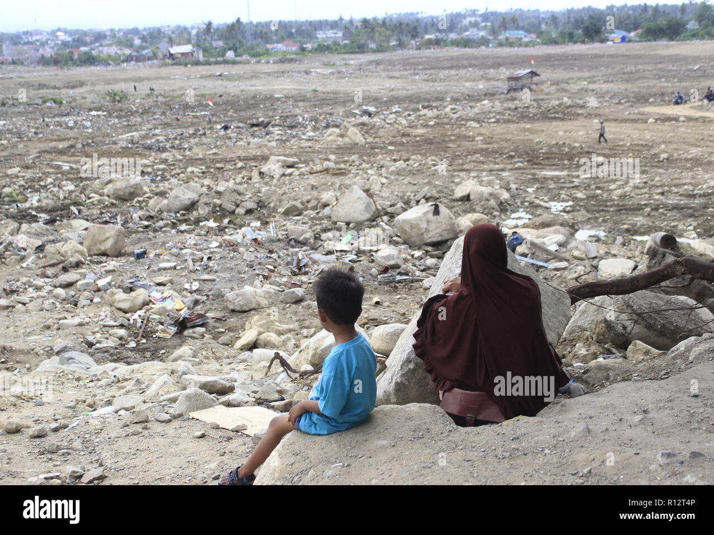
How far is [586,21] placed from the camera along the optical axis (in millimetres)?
66791

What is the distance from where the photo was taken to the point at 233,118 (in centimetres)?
1746

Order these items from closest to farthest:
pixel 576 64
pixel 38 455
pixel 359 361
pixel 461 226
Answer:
pixel 359 361
pixel 38 455
pixel 461 226
pixel 576 64

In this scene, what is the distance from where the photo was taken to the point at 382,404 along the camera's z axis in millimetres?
3304

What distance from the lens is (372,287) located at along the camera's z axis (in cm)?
636

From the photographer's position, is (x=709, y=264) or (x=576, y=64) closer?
(x=709, y=264)

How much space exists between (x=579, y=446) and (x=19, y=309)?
16.6 ft

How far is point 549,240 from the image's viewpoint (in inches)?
278

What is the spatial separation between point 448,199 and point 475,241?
626 centimetres

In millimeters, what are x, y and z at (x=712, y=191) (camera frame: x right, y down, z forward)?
(5054, -1079, 8530)

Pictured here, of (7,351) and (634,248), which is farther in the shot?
(634,248)

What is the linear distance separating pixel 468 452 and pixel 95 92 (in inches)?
1125

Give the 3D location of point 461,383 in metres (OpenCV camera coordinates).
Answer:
(0.48, 0.53, 2.74)

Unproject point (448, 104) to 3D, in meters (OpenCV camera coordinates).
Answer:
(2.94, -5.26, 19.37)

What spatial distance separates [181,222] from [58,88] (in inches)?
992

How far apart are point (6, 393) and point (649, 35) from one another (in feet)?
201

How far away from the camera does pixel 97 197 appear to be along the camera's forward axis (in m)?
9.36

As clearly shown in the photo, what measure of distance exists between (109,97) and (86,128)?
7.33 meters

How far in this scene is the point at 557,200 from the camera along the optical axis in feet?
29.2

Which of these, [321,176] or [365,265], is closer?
[365,265]

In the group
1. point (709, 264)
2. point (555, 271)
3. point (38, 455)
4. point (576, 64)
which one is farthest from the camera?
point (576, 64)

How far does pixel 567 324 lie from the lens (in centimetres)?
404

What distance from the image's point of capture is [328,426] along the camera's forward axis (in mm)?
2395
